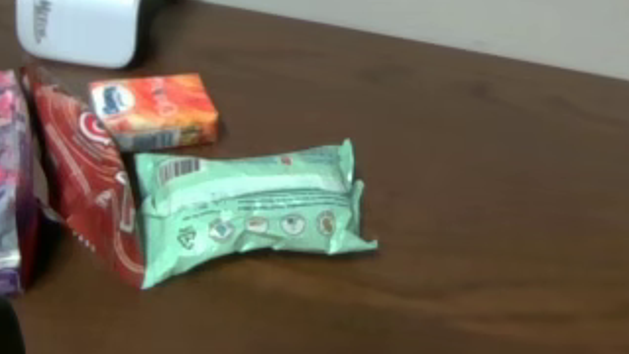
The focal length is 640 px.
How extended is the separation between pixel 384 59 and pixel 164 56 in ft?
0.619

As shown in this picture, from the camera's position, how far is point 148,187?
1.133 feet

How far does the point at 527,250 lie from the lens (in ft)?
1.236

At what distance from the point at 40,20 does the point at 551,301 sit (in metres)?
0.386

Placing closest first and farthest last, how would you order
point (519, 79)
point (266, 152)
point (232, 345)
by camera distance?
1. point (232, 345)
2. point (266, 152)
3. point (519, 79)

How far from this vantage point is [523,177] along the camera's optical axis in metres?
0.439

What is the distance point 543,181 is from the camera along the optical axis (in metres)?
0.438

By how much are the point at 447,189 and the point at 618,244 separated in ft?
0.358

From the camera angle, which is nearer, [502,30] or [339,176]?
[339,176]

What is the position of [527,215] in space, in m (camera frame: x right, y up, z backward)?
(0.135, -0.024, -0.404)

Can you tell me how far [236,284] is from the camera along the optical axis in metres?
0.325

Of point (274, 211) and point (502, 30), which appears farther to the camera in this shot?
point (502, 30)

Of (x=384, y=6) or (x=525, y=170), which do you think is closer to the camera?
(x=525, y=170)

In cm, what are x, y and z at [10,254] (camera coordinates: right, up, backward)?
(-13.2, -3.3, -28.5)

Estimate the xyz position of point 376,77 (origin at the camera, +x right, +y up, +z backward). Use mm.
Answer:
(52, 84, -531)

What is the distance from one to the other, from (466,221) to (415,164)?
0.199 ft

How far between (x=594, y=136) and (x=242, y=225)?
1.049 feet

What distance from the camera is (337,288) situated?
0.333m

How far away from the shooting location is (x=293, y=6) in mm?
599

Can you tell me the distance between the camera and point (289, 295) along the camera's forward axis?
0.324 meters

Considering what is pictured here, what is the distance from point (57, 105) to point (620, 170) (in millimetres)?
386

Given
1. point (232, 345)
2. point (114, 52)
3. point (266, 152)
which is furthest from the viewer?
point (114, 52)

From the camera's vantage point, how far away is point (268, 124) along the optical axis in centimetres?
44.8
